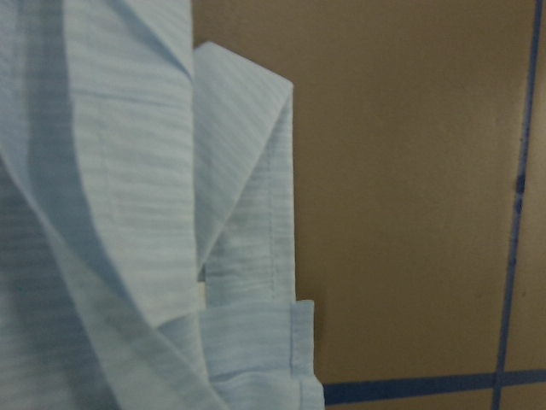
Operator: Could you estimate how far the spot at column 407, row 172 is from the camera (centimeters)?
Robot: About 21.0 cm.
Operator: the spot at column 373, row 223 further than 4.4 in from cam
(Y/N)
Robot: Y.
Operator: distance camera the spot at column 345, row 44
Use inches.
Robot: About 7.4 in.
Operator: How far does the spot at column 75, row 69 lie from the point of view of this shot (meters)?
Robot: About 0.121 m.
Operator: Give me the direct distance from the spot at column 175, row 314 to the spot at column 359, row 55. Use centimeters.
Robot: About 14.5 cm.
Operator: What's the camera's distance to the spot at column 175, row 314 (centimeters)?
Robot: About 13.6 cm.
